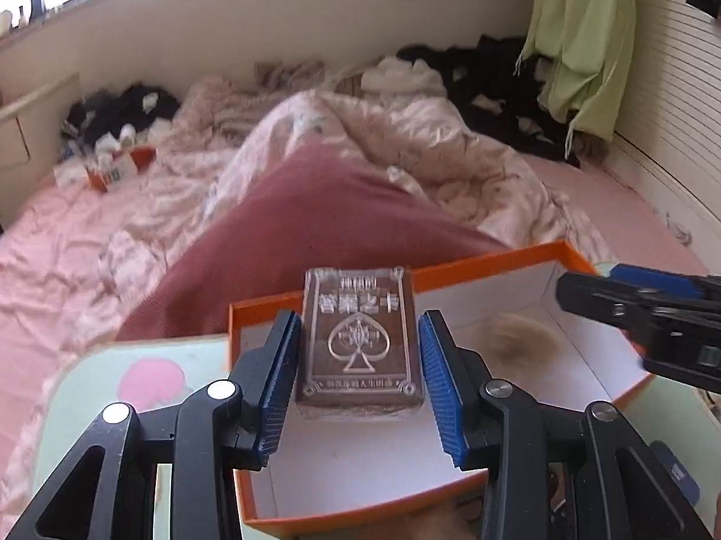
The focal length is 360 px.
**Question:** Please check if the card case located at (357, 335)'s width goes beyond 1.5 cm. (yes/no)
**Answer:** Yes

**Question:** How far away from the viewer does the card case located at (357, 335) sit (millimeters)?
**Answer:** In this image, the depth of the card case located at (357, 335) is roughly 106 mm.

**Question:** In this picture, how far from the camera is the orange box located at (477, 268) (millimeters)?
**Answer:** The distance from the camera to the orange box located at (477, 268) is 231 mm.

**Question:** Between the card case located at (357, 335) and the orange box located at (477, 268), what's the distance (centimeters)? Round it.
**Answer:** The distance separating the card case located at (357, 335) and the orange box located at (477, 268) is roughly 15 cm.

